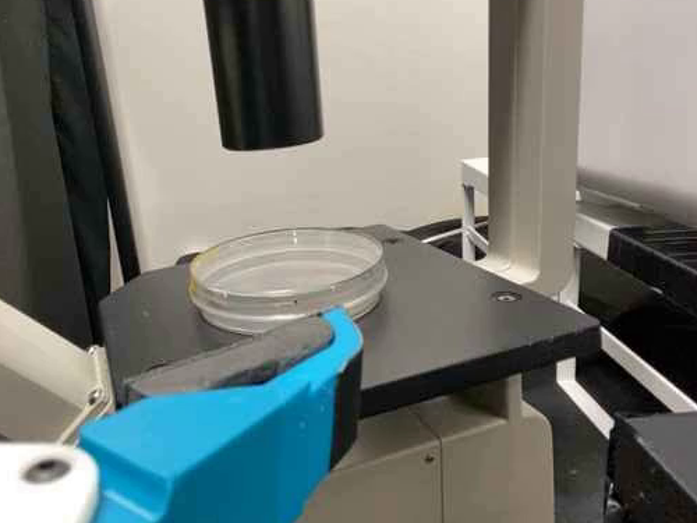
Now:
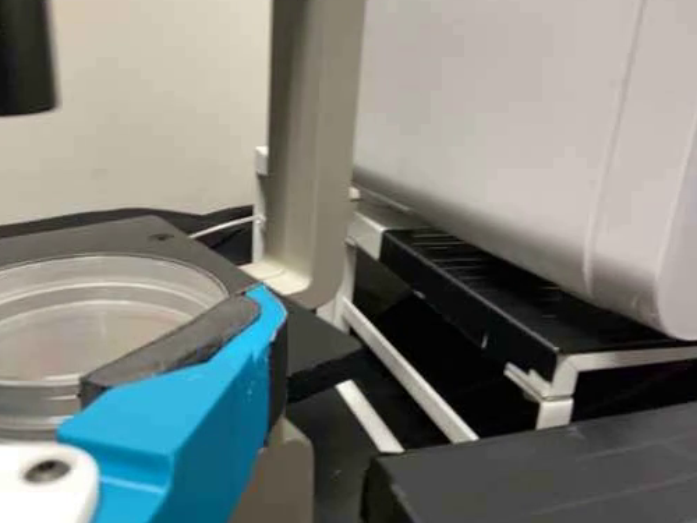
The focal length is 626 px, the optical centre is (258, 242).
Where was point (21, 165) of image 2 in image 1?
[244, 194]
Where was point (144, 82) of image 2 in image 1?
[349, 109]
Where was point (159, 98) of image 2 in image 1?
[364, 122]
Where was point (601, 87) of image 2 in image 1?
out of view
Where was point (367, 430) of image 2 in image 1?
[600, 429]
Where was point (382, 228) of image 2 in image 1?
[610, 226]
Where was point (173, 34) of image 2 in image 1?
[375, 60]
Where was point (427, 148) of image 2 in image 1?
[656, 142]
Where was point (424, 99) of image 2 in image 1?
[650, 94]
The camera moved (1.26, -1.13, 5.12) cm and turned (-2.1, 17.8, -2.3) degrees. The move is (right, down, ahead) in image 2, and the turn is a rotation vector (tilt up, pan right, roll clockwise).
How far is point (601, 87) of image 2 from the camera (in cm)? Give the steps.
Match in image 1: out of view, so can't triangulate
Depth by eye ~ 24.9 cm
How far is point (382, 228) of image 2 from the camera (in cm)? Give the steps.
Match in image 1: (610, 226)
Lens distortion: small
With the camera's turn undone = (610, 226) rotated by (2.1, -17.8, 2.3) degrees = (387, 215)
Disparity in y = 215 - 228 = -13 px
Pixels from centre = 215 - 242 = -27 px
Depth = (focal length * move down - pixels from centre * move ahead) / disparity = (626 * (-1.13) - (-27) * 5.12) / (-13) = (-707.38 - (-138.24)) / (-13) = -569.14 / (-13) = 43.8 cm
